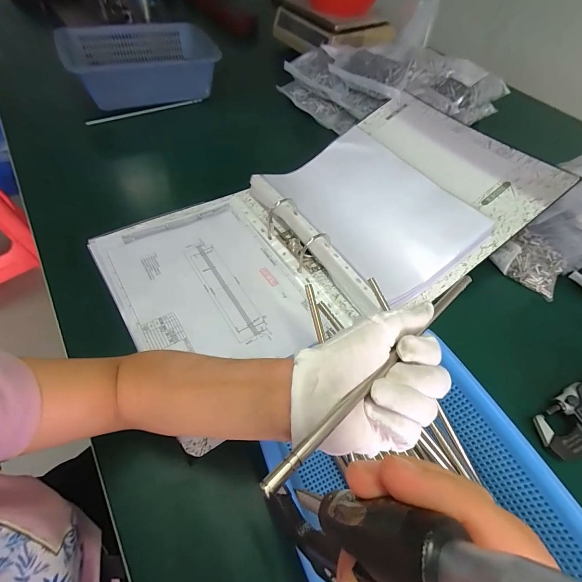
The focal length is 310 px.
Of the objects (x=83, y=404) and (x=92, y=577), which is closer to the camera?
(x=83, y=404)

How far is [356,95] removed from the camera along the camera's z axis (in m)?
0.649

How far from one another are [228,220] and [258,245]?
71mm

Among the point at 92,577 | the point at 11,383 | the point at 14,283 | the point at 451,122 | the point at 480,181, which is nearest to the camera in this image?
the point at 11,383

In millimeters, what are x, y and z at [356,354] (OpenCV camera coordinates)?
(38, 37, 184)

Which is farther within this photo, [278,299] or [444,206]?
[444,206]

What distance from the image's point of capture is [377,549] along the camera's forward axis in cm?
10.7

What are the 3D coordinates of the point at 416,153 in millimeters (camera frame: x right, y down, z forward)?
(220, -241, 552)

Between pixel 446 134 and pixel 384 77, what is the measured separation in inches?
6.59

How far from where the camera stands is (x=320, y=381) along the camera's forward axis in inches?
7.13

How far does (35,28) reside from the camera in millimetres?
830

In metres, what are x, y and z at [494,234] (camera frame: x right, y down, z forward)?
(0.289, -0.080, 0.447)

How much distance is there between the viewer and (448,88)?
664 millimetres

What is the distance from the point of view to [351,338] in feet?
0.624

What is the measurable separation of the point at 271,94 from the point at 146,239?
49.9 cm

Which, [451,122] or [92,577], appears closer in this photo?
[92,577]

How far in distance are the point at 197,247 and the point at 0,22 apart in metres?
1.042

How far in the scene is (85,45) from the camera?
0.623 meters

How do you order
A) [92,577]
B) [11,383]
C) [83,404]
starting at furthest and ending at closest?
[92,577] > [83,404] > [11,383]

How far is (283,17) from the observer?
811 millimetres

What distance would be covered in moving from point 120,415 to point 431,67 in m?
0.740

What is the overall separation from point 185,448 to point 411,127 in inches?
23.93

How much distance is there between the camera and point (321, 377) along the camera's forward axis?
18.1 cm
